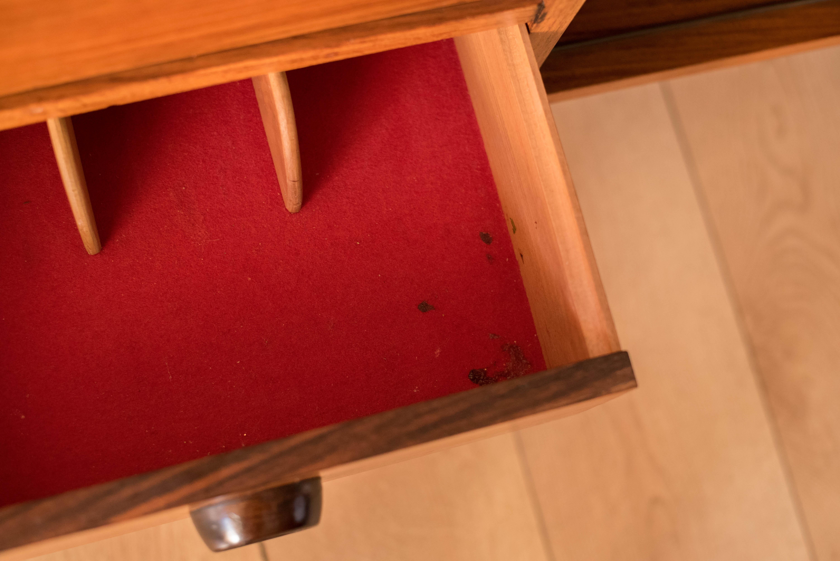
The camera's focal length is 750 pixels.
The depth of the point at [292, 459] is 38.2 cm.
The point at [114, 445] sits 47.0 cm from the camera.
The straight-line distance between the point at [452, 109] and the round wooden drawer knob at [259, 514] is 30.4 cm.
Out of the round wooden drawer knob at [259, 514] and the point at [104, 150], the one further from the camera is the point at [104, 150].
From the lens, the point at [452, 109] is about 54.0 cm away.
